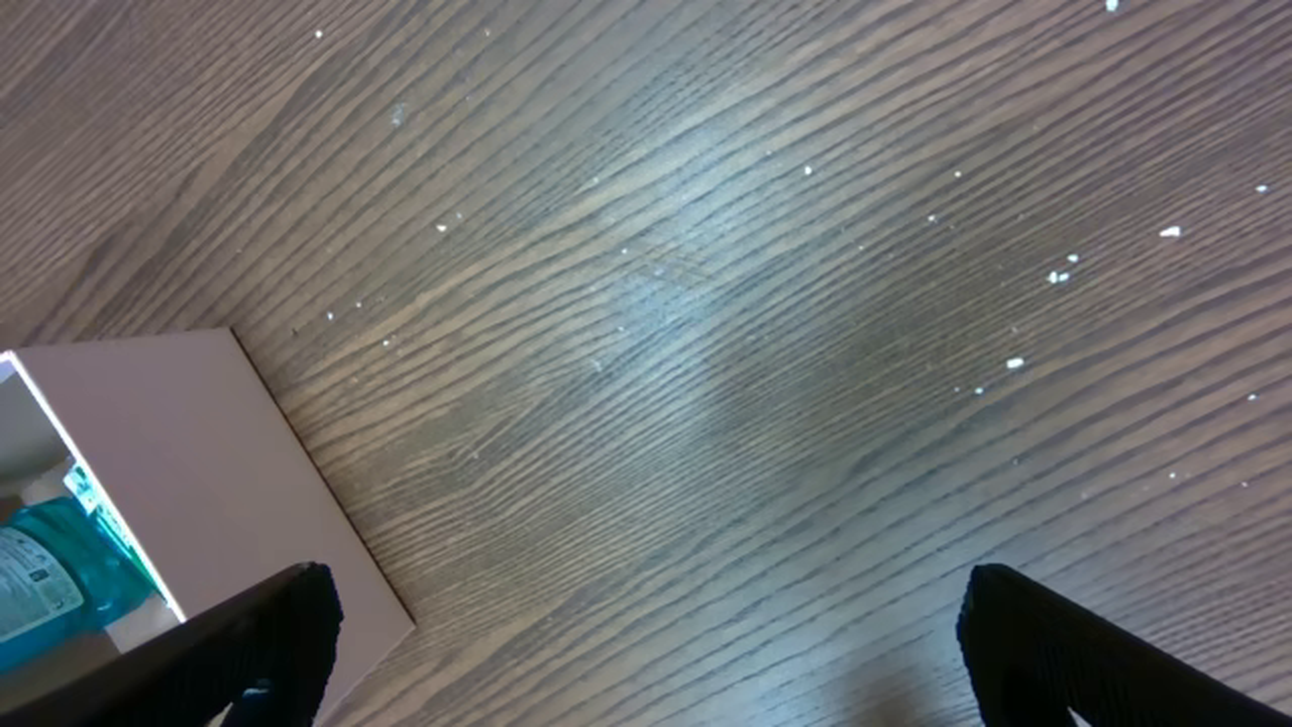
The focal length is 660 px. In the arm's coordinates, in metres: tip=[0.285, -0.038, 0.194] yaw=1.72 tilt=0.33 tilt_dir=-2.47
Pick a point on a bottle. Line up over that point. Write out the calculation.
Bottle: pixel (73, 584)
Spot straight below the gripper: (721, 376)
Gap right in the picture: about -0.323 m
Gap up in the picture: about -0.111 m
Picture right, in the arm's axes = (cos(yaw), sin(yaw)) = (cos(1.72), sin(1.72)) = (-0.149, 0.989)
Picture up, in the arm's axes = (-sin(yaw), cos(yaw)) = (-0.989, -0.149)
Move = gap right * picture right + gap up * picture up = -0.323 * (-0.149, 0.989) + (-0.111) * (-0.989, -0.149) = (0.158, -0.303) m
Target = tip + move = (0.285, -0.038) + (0.158, -0.303) = (0.443, -0.341) m
Distance to move = sqrt(0.158^2 + (-0.303)^2) = 0.342 m
Already lined up (within 0.02 m)? 0.342 >= 0.02, so no
